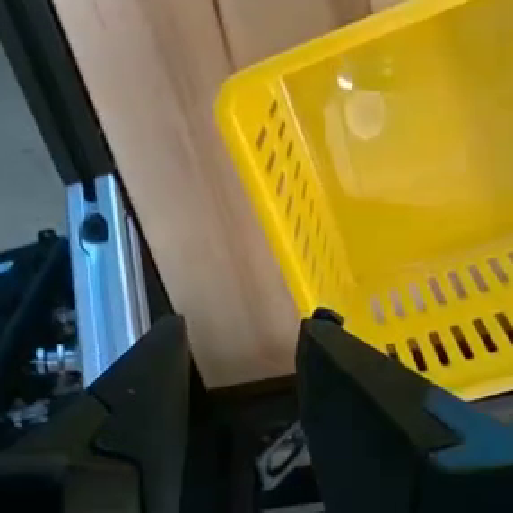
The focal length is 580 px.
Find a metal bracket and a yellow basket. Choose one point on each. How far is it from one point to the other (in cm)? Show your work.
Metal bracket: pixel (113, 320), depth ≈ 20.1 cm
Yellow basket: pixel (492, 146), depth ≈ 19.3 cm
Offset in the image plane ≈ 14.0 cm
Depth offset = 20.1 - 19.3 = 0.8 cm
Straight-line distance = sqrt(offset in the image plane^2 + depth offset^2) = sqrt(14.0^2 + 0.8^2) = 14.0 cm
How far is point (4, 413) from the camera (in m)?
0.29
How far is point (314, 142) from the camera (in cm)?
19.8
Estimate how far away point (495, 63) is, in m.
0.18
